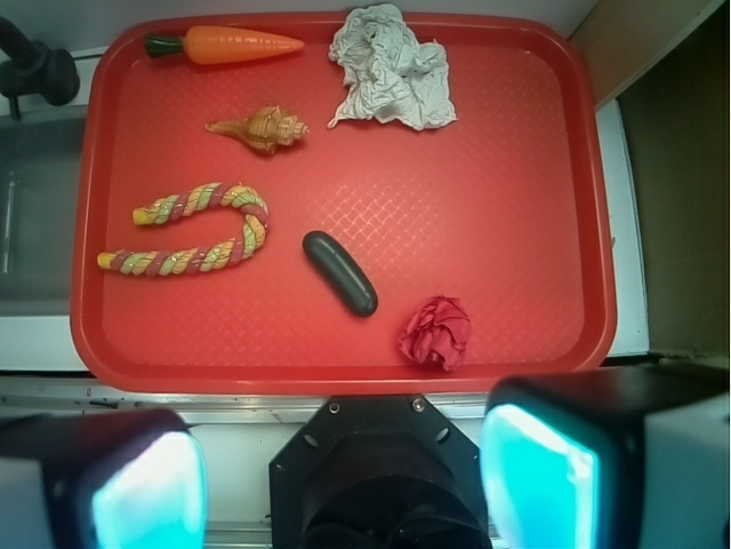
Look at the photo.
Operator: Tell me the distance between the camera and the tray at pixel [515, 206]. Use cm.
Robot: approximately 27.9 centimetres
Operator: Is the dark green capsule at pixel [342, 272] more than 40 centimetres from where the picture was taken?
Robot: no
Operator: Estimate the camera's range to the tan seashell at pixel [260, 129]. Use cm.
Robot: approximately 26.7 centimetres
Operator: Need depth of the surface at [255, 442] from the camera. Use cm.
Robot: approximately 26.4 centimetres
Operator: How far off is the surface at [513, 245] from whoever took this picture? Use cm.
Robot: approximately 27.6 centimetres
